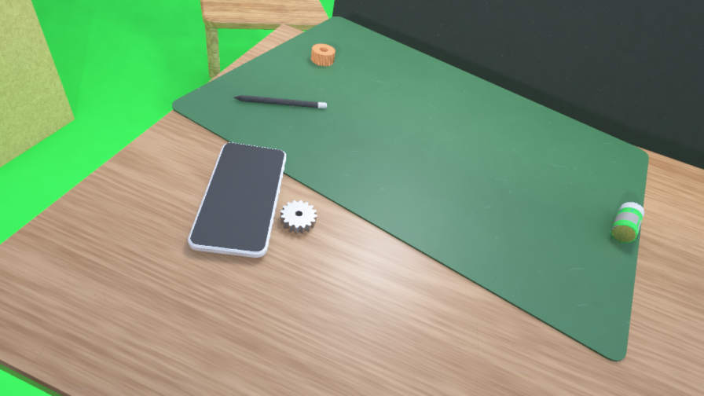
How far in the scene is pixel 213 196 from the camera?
43.5cm

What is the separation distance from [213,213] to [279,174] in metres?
0.088

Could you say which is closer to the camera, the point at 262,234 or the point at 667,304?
the point at 262,234

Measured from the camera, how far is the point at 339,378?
343 millimetres

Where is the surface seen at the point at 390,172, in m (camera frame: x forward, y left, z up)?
(0.519, -0.046, 0.031)

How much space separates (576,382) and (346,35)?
614 millimetres

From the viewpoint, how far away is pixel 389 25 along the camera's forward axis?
969 millimetres

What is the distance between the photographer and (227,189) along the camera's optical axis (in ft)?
1.460

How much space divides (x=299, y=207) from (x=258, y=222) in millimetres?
47

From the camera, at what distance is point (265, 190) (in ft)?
1.487

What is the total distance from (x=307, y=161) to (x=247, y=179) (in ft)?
0.262

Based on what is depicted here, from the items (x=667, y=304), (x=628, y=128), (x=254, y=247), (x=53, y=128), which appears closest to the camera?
(x=254, y=247)

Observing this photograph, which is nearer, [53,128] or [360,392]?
[360,392]

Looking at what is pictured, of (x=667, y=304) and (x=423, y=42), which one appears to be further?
(x=423, y=42)

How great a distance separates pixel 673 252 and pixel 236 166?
0.524 m

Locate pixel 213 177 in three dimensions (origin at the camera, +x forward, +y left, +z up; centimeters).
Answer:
(45.3, 14.7, 2.1)

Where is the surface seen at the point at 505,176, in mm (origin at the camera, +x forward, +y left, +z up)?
(552, -199, 28)

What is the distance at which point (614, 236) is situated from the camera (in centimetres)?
50.3

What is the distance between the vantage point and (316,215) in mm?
441

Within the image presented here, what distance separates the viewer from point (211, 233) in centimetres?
40.4

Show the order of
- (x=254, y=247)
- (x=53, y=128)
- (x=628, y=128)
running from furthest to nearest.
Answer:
(x=53, y=128), (x=628, y=128), (x=254, y=247)

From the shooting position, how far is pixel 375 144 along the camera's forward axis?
1.810 ft

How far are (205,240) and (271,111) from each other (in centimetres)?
22.7
